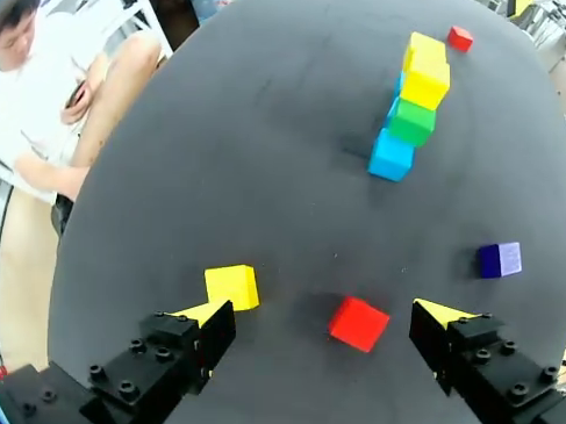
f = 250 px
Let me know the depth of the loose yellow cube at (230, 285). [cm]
~16.3 centimeters
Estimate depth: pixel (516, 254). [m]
~0.140 meters
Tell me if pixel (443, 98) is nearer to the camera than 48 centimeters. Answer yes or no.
Yes
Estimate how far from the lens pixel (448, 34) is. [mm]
~262 millimeters
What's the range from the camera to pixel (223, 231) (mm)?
~204 millimeters
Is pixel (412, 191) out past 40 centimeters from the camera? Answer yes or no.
No
